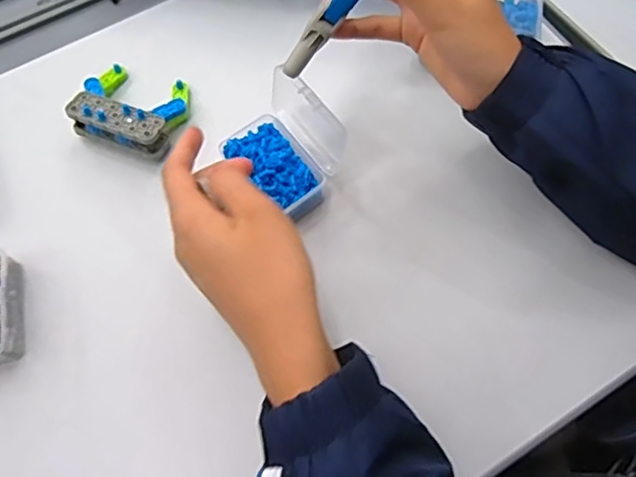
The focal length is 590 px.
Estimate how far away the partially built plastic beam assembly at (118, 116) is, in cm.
46.3
